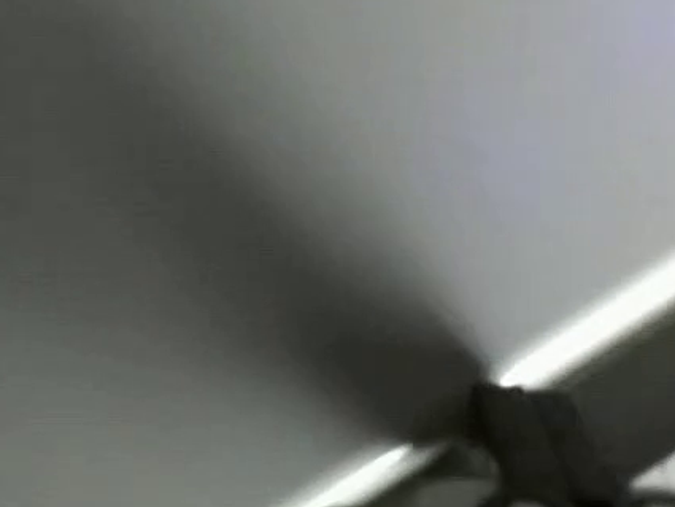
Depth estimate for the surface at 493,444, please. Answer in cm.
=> The depth is 15.3 cm.
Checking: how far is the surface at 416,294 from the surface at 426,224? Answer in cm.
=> My estimate is 1.0 cm.
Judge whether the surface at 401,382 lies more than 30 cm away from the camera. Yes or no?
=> no
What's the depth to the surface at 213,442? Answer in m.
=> It's roughly 0.169 m from the lens.
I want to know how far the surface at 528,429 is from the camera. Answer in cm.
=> About 15.4 cm from the camera.
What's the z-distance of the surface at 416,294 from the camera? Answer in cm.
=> The camera is 17.4 cm from the surface at 416,294.
